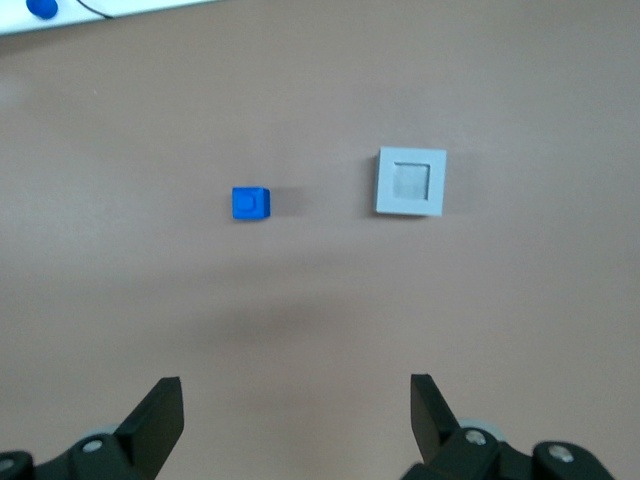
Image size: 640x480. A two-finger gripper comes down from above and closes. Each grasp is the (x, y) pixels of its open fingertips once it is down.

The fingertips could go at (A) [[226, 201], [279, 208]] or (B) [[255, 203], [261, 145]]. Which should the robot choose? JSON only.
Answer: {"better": "A", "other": "finger_hits_object"}

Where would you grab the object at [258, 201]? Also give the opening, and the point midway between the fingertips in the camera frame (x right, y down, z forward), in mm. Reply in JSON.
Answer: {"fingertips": [[233, 183], [270, 224]], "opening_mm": 82, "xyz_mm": [-109, -55, 579]}

